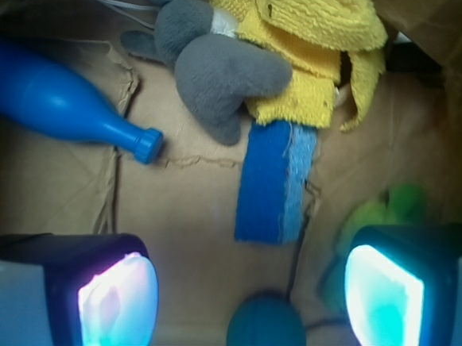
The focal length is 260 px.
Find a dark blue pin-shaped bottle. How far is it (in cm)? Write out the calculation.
Pixel: (71, 108)
Edges: (59, 138), (86, 81)
Span in pixels = √((86 − 59)² + (138 − 81)²) = 63 px
True span ≈ 2.9 cm
Depth = focal length × true span / span in pixels = 260 × 2.9 / 63 = 12.0 cm
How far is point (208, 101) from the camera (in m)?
0.107
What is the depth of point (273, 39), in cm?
11.1
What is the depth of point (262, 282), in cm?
14.8
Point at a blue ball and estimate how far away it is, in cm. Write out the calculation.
Pixel: (265, 323)
Edges: (231, 318), (300, 318)
Span in pixels = 300 − 231 = 69 px
True span ≈ 3.4 cm
Depth = focal length × true span / span in pixels = 260 × 3.4 / 69 = 12.8 cm
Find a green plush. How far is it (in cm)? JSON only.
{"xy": [390, 210], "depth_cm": 13.1}
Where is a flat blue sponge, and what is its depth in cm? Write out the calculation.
Pixel: (274, 183)
Edges: (263, 243), (285, 121)
Span in pixels = √((285 − 263)² + (243 − 121)²) = 124 px
True span ≈ 5.6 cm
Depth = focal length × true span / span in pixels = 260 × 5.6 / 124 = 11.7 cm
